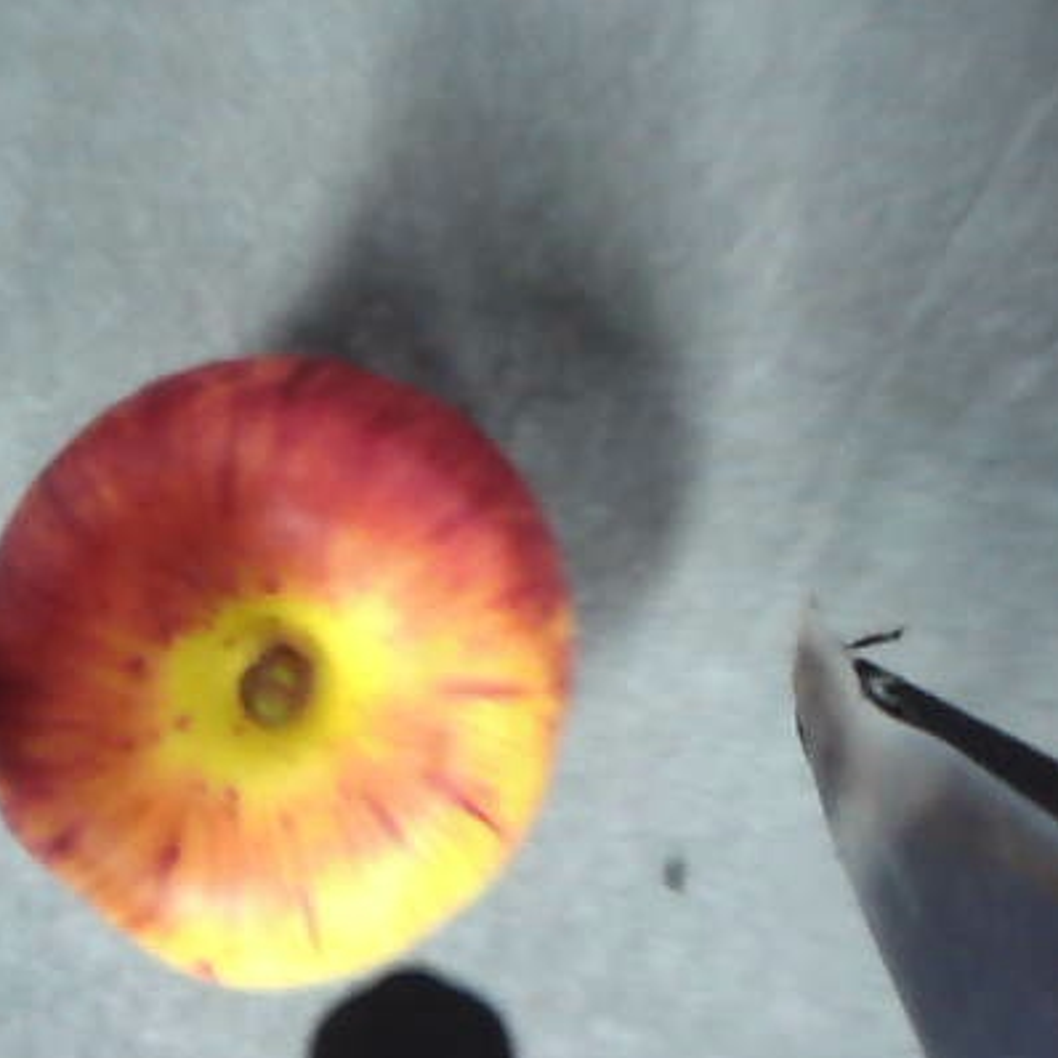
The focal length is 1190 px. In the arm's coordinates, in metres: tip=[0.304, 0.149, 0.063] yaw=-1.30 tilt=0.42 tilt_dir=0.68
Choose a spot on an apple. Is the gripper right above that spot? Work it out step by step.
Apple: at (275, 618)
Going straight down, the gripper lands at: (392, 666)
Error right in the picture ~ -0.011 m
Error up in the picture ~ 0.006 m
Picture right, in the arm's axes = (cos(yaw), sin(yaw)) = (cos(-1.30), sin(-1.30)) = (0.267, -0.964)
Picture up, in the arm's axes = (-sin(yaw), cos(yaw)) = (0.964, 0.267)
Move = error right * picture right + error up * picture up = -0.011 * (0.267, -0.964) + 0.006 * (0.964, 0.267) = (0.003, 0.012) m
New position = tip + move = (0.304, 0.149) + (0.003, 0.012) = (0.307, 0.161) m
Distance to move = sqrt(0.003**2 + 0.012**2) = 0.012 m
Lined up (within 0.02 m)? 0.012 < 0.02, so yes
